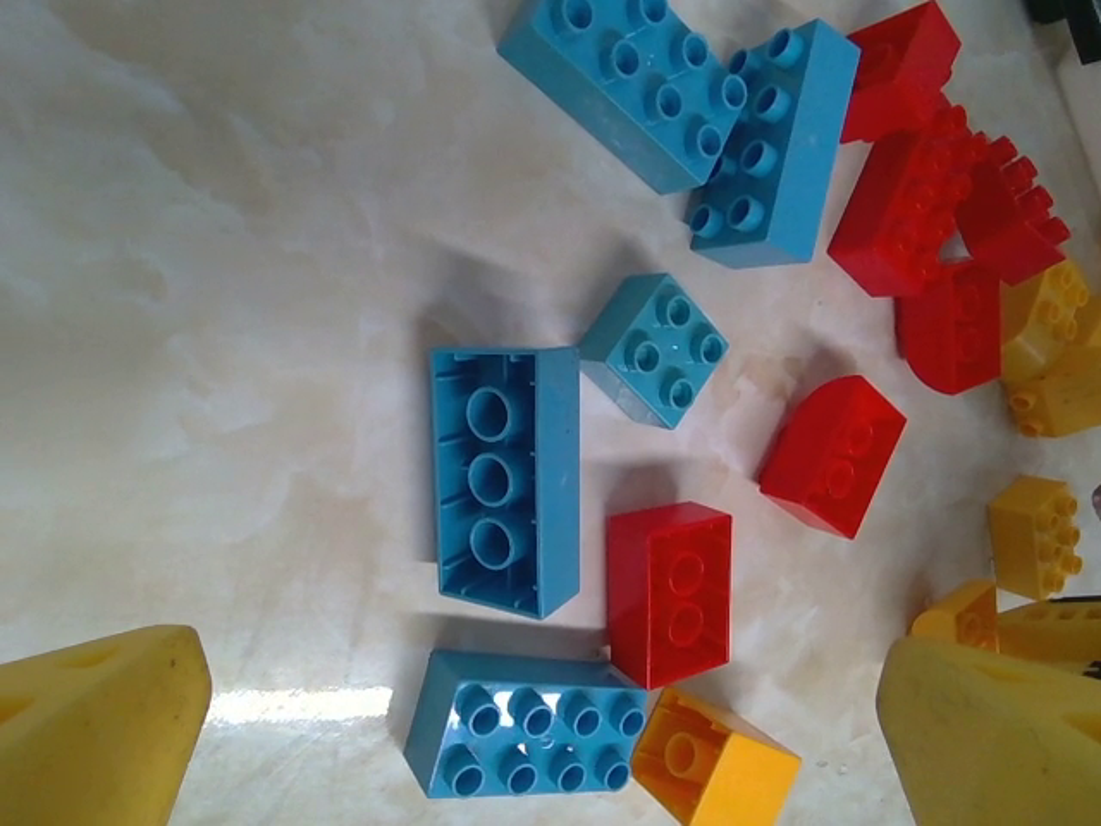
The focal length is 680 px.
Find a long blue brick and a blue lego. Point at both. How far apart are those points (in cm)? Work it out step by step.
Long blue brick: pixel (506, 417), depth: about 16.4 cm
Blue lego: pixel (506, 727), depth: about 17.8 cm
Gap across the image: about 8.2 cm
Depth gap = 17.8 - 16.4 = 1.4 cm
Distance = sqrt(gap across the image^2 + depth gap^2) = sqrt(8.2^2 + 1.4^2) = 8.3 cm
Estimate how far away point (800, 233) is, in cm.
19.0
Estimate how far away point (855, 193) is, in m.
0.24
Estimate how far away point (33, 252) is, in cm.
13.4
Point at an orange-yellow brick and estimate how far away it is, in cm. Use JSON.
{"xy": [709, 766], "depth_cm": 20.3}
